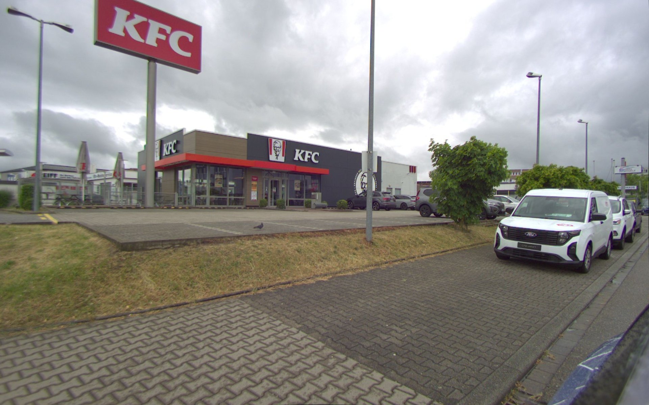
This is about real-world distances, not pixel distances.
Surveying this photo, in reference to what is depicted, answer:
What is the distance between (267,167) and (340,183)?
8.87 m

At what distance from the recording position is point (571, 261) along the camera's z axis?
6.82m

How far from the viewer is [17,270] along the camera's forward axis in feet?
15.4

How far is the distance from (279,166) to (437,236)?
18.5 metres

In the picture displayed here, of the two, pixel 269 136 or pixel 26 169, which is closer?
pixel 269 136

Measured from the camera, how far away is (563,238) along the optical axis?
7059 millimetres

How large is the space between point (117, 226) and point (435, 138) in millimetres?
9980

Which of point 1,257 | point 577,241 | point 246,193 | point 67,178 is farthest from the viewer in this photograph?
point 67,178

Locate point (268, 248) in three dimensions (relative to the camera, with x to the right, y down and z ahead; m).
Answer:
(-0.97, 0.91, 6.30)

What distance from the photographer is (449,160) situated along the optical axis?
37.0ft

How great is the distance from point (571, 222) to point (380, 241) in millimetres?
4024

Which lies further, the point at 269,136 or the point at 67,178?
the point at 67,178

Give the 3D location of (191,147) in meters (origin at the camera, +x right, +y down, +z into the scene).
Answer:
(-9.09, -3.48, 23.72)

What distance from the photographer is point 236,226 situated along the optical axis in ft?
29.5

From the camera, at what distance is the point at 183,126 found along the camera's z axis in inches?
979

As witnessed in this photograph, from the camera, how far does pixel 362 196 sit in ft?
99.2

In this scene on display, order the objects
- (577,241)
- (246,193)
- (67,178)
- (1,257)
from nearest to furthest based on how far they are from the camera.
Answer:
(1,257), (577,241), (246,193), (67,178)

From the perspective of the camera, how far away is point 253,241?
640 cm

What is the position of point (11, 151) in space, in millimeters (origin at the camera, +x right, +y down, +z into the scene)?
(-4810, -710, 5233)

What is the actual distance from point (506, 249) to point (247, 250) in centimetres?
579

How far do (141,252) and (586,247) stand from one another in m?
8.25

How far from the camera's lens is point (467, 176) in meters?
10.5
